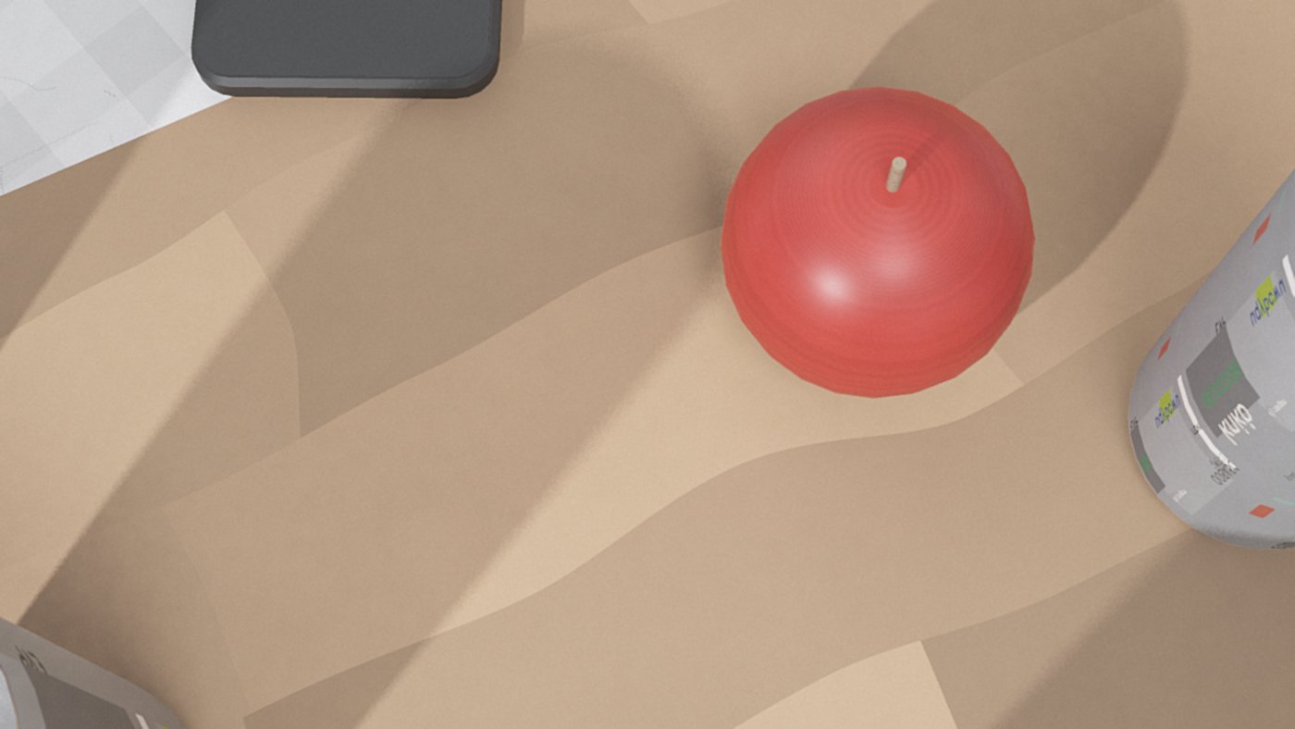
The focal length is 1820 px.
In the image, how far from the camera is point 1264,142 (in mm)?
404

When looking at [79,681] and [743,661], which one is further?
[743,661]

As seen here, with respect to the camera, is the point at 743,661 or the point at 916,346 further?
the point at 743,661

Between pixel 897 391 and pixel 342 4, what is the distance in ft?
0.506

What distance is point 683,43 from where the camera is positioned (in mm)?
414

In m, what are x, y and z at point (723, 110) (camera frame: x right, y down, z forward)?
(0.017, -0.057, 0.408)

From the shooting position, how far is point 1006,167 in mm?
352

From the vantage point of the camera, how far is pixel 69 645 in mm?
373

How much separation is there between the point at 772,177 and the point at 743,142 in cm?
5.8

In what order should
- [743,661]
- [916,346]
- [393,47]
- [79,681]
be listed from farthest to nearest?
1. [393,47]
2. [743,661]
3. [916,346]
4. [79,681]

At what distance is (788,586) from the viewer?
375 millimetres

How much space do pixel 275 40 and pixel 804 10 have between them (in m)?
0.120

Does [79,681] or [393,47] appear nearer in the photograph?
[79,681]

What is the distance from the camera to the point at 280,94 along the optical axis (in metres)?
0.408

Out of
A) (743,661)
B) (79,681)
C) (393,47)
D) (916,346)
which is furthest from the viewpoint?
(393,47)

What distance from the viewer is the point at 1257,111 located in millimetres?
407

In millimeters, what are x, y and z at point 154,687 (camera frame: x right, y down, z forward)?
(-100, 66, 370)

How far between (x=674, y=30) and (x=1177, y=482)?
15.0cm

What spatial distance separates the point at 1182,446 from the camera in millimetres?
350

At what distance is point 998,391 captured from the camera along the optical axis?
387 mm

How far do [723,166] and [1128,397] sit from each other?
10.1 cm

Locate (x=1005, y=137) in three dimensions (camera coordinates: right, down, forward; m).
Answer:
(0.080, -0.051, 0.406)

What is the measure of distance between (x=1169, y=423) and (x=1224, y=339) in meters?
0.040
